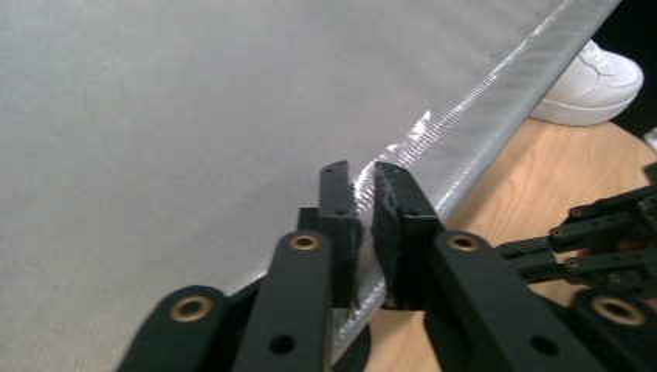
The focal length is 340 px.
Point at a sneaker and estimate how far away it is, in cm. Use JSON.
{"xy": [594, 90], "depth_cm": 41.6}
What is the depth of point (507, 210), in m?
0.364
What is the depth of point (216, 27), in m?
0.189
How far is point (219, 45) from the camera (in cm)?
18.3
